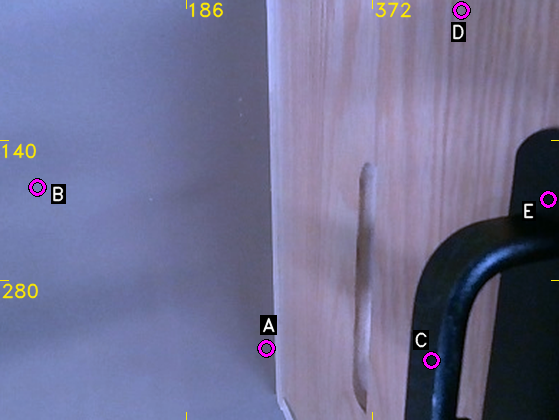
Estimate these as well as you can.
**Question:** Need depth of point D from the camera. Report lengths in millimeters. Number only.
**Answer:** 159

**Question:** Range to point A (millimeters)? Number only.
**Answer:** 420

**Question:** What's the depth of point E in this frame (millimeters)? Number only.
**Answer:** 128

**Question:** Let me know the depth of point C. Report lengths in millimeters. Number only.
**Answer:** 125

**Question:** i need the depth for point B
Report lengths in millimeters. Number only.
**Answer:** 340

